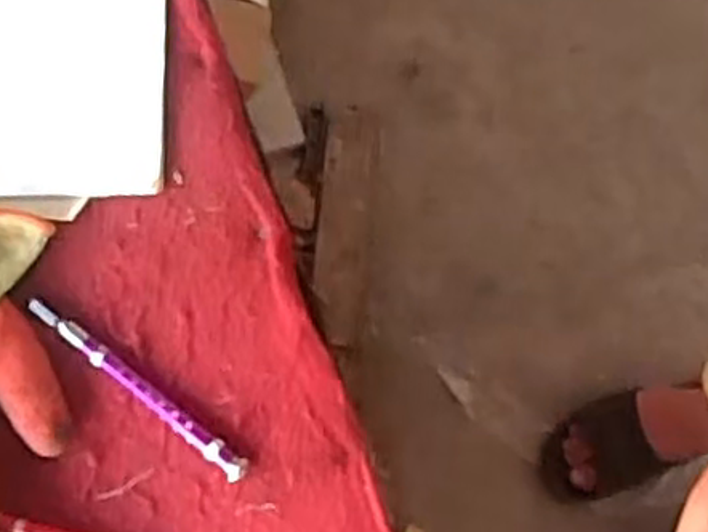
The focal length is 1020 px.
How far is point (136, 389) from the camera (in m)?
0.59
